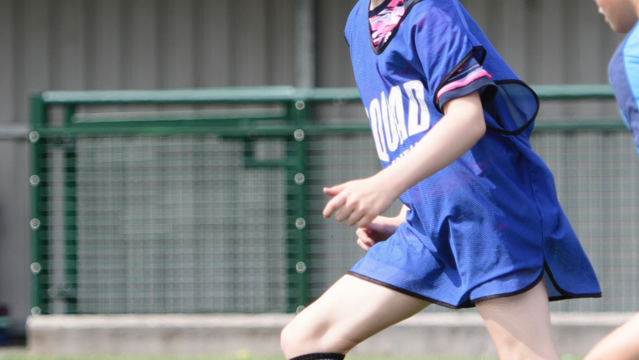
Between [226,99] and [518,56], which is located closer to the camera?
[226,99]

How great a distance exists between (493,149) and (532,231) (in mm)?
211

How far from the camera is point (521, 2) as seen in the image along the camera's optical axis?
2233 centimetres

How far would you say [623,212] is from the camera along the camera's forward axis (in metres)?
18.3

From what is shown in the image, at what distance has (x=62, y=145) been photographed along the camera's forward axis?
19037mm

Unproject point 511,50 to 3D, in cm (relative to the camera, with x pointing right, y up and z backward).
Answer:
(154, 103, -2239)

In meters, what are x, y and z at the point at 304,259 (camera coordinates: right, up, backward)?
(-0.10, -0.53, -18.45)

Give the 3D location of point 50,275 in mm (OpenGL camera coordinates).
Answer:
(-1820, -648, -19019)

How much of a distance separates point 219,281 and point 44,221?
126cm

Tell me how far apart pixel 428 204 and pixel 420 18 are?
441 millimetres

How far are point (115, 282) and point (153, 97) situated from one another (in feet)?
4.35

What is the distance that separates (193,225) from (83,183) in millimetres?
815

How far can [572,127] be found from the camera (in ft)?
59.0

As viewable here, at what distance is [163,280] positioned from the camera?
19.2 metres

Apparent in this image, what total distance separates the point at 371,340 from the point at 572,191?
5.66 feet

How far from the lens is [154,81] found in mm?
23453

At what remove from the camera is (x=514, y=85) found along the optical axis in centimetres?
649

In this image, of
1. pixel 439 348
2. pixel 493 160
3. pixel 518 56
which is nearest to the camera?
pixel 493 160

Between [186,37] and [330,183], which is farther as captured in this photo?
[186,37]

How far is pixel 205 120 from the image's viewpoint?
1940cm

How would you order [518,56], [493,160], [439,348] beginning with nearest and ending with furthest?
[493,160]
[439,348]
[518,56]

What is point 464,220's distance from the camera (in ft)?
21.0

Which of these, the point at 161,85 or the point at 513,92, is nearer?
the point at 513,92
